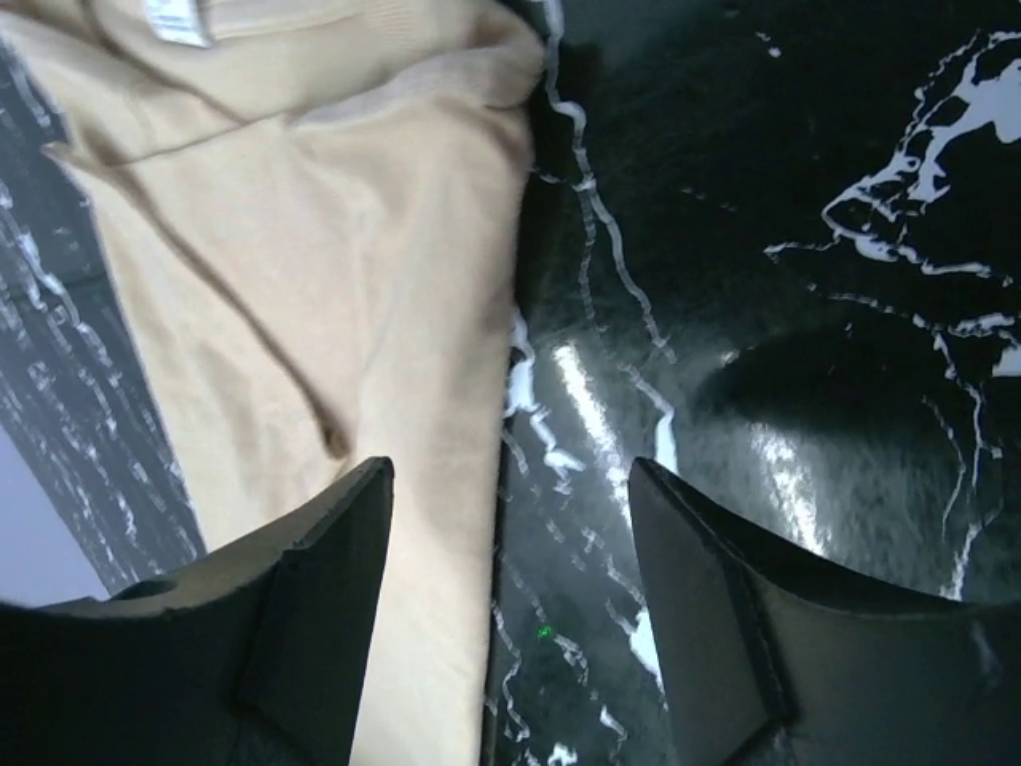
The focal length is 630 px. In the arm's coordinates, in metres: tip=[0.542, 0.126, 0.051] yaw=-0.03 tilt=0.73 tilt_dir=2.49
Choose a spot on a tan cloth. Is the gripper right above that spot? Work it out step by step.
Tan cloth: pixel (303, 184)
Going straight down, the gripper lands at: (594, 405)
Offset right in the picture ~ -0.105 m
Offset up in the picture ~ 0.053 m
Picture right, in the arm's axes = (cos(yaw), sin(yaw)) = (cos(-0.03), sin(-0.03)) = (1.000, -0.030)
Picture up, in the arm's axes = (-sin(yaw), cos(yaw)) = (0.030, 1.000)
Move = offset right * picture right + offset up * picture up = -0.105 * (1.000, -0.030) + 0.053 * (0.030, 1.000) = (-0.103, 0.056) m
New position = tip + move = (0.542, 0.126) + (-0.103, 0.056) = (0.439, 0.182) m
Length of the move = sqrt((-0.103)**2 + 0.056**2) = 0.117 m
Lined up (within 0.02 m)? 0.117 >= 0.02, so no
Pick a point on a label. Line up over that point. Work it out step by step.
Label: pixel (168, 23)
Going straight down, the gripper lands at: (594, 405)
Offset right in the picture ~ -0.162 m
Offset up in the picture ~ 0.101 m
Picture right, in the arm's axes = (cos(yaw), sin(yaw)) = (cos(-0.03), sin(-0.03)) = (1.000, -0.030)
Picture up, in the arm's axes = (-sin(yaw), cos(yaw)) = (0.030, 1.000)
Move = offset right * picture right + offset up * picture up = -0.162 * (1.000, -0.030) + 0.101 * (0.030, 1.000) = (-0.159, 0.106) m
New position = tip + move = (0.542, 0.126) + (-0.159, 0.106) = (0.383, 0.232) m
Length of the move = sqrt((-0.159)**2 + 0.106**2) = 0.191 m
Lined up before the move (within 0.02 m)? 0.191 >= 0.02, so no
